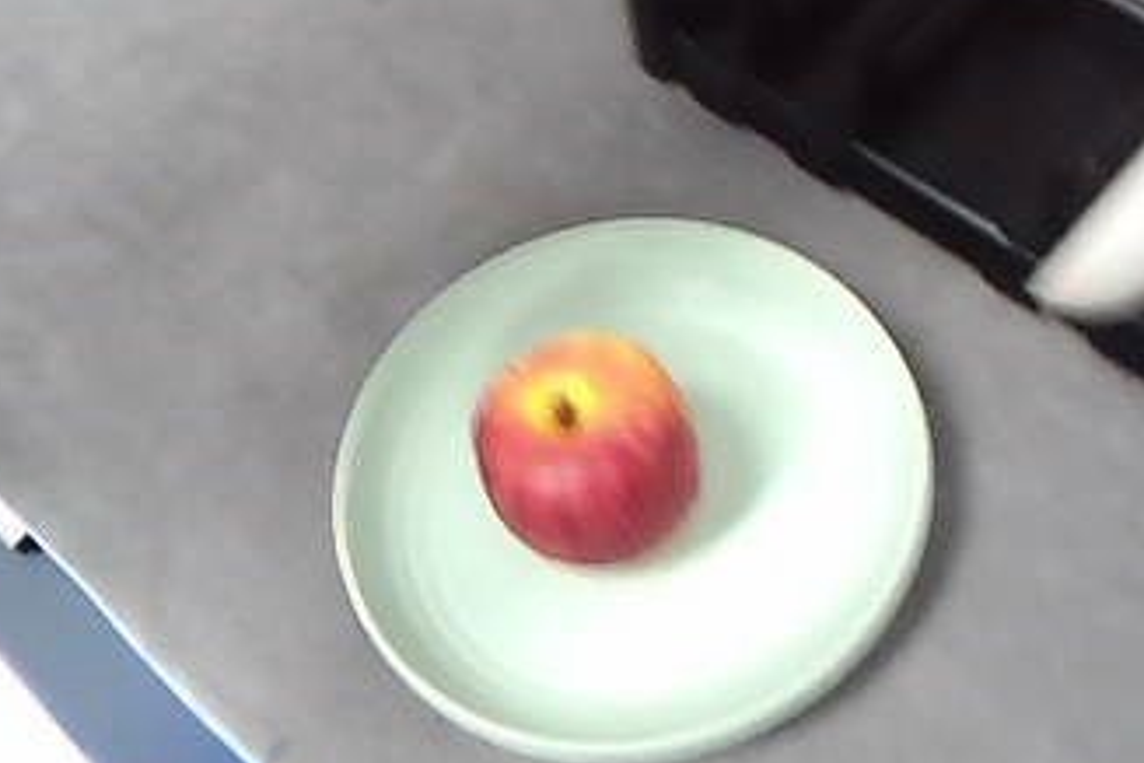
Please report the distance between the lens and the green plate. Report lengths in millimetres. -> 520 millimetres
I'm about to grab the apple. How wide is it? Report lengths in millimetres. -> 68 millimetres
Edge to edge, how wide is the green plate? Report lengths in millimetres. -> 199 millimetres
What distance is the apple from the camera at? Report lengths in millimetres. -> 482 millimetres
